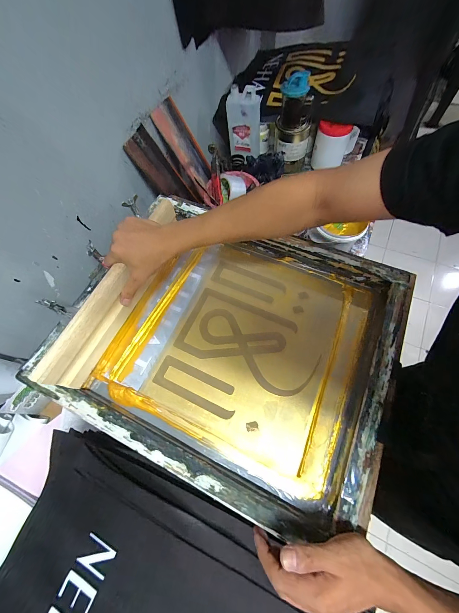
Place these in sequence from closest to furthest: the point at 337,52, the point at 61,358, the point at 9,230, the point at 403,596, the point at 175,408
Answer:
the point at 403,596 < the point at 61,358 < the point at 175,408 < the point at 9,230 < the point at 337,52

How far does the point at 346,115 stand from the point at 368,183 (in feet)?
2.63

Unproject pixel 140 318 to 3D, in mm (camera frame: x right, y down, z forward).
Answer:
(-175, 24, 480)

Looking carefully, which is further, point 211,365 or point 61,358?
point 211,365

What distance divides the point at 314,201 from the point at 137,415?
1.386 ft

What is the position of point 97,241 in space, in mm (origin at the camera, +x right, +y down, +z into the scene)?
(-323, -159, 595)

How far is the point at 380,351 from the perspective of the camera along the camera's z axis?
1.255 feet

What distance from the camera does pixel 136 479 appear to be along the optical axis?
40.1cm

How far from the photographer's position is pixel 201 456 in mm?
375

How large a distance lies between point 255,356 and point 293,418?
0.387 feet

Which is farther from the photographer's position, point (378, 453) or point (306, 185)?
point (378, 453)

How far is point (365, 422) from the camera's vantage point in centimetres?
34.7

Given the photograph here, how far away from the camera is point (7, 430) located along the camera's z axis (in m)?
0.52

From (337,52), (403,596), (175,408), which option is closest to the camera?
(403,596)

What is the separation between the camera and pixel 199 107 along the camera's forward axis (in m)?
0.77

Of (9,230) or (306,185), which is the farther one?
(9,230)

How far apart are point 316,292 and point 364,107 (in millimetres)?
781

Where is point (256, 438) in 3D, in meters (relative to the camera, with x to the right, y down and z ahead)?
(0.043, 0.210, 0.381)

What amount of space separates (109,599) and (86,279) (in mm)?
600

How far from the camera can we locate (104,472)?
1.344ft

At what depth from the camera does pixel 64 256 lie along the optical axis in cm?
54.5

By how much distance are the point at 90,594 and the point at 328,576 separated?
398 millimetres

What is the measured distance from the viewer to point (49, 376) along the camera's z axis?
341mm
